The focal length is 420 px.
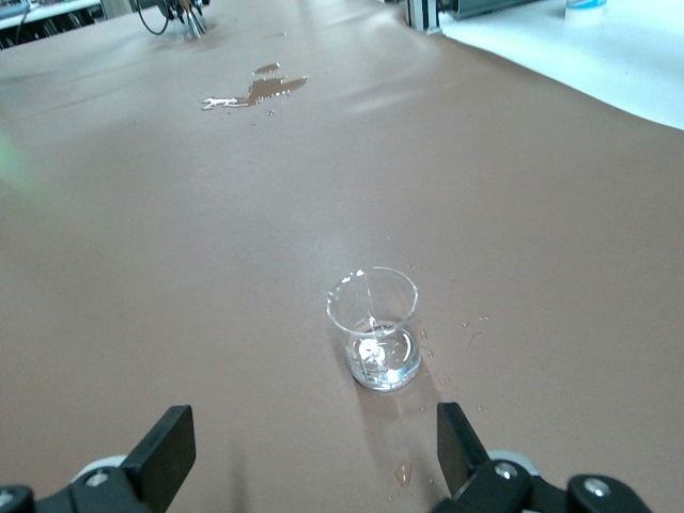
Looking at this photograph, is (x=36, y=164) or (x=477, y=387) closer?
(x=477, y=387)

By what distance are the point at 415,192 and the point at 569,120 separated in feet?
0.606

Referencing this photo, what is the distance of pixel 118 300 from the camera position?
1.126 ft

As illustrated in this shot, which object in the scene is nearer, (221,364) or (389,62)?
(221,364)

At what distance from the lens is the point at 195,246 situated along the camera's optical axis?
1.242 feet

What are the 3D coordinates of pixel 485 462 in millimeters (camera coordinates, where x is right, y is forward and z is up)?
(38, 112, -56)

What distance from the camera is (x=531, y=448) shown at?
0.658ft

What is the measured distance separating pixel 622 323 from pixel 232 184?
37.2 centimetres

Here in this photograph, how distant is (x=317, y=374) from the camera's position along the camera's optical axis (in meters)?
0.255

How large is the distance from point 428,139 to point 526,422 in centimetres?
30.9

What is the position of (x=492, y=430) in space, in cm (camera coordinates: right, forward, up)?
(7.6, 21.1, -8.8)

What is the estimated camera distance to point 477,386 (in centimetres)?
23.0

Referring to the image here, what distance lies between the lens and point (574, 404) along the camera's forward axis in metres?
0.212

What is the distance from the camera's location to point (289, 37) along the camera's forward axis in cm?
84.5

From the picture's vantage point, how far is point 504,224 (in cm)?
32.0

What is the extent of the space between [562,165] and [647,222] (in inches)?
3.61

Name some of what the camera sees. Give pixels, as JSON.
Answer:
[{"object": "glass", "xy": [373, 343]}]

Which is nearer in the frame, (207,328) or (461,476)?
(461,476)
